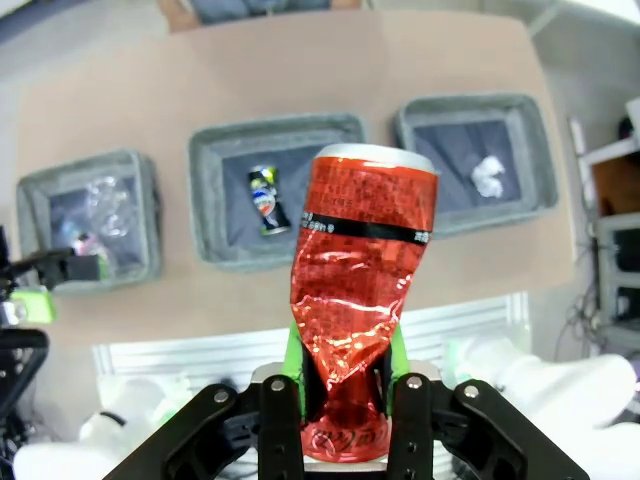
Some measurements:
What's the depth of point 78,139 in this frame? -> 0.612 metres.
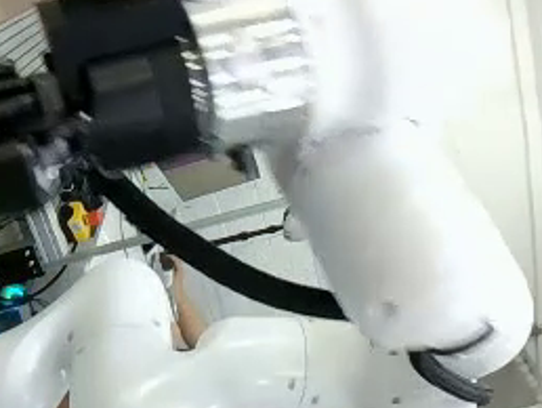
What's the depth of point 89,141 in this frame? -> 0.339 metres.
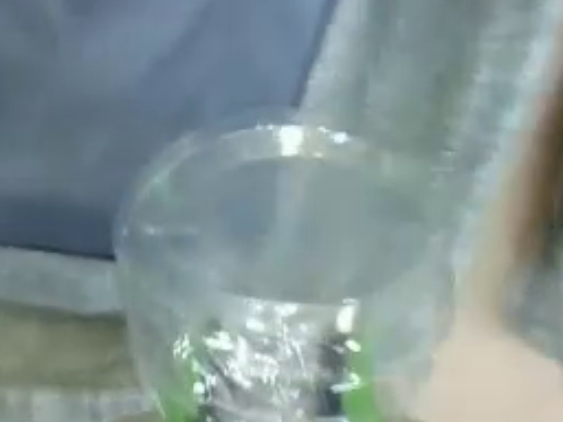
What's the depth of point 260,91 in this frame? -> 0.275 metres.
